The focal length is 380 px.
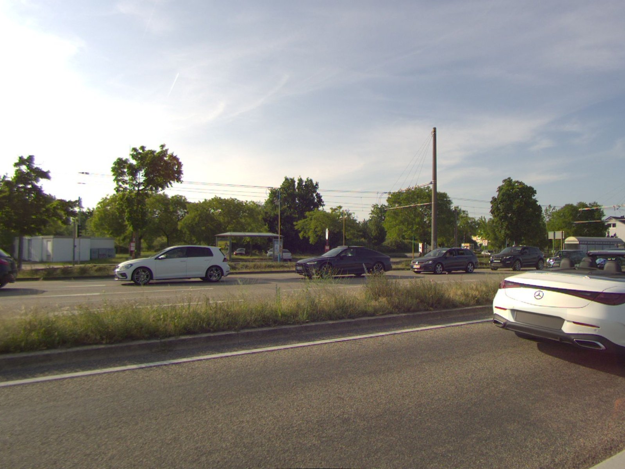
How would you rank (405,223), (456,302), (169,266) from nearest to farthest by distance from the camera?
1. (456,302)
2. (169,266)
3. (405,223)

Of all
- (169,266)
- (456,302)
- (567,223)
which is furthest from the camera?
(567,223)

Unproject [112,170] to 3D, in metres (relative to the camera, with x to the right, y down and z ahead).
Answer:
(-10.30, -3.18, 20.11)

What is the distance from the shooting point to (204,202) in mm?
46235

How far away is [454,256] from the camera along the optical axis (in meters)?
21.7

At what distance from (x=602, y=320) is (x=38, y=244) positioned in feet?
171

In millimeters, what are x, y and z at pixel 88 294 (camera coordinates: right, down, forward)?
(-5784, 1484, 10082)

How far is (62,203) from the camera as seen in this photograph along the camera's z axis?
23.3 metres

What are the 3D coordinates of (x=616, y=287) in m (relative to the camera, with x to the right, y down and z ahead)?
(3.54, 0.59, 4.38)

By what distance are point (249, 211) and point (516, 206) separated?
96.0ft

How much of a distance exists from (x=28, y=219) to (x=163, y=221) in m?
29.7

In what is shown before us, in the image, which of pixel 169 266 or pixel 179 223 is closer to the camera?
pixel 169 266

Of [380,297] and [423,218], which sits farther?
[423,218]

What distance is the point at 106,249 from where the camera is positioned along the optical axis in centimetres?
4876

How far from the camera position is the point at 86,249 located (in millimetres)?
44536

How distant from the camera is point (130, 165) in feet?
65.6

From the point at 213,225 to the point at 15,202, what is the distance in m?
24.8

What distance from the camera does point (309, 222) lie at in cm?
5196

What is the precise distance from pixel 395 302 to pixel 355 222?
45.2 meters

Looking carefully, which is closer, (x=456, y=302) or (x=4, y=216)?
(x=456, y=302)

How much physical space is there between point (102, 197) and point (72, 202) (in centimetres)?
3182

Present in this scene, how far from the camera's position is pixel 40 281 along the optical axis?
47.7 feet

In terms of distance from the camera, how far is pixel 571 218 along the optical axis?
198 feet
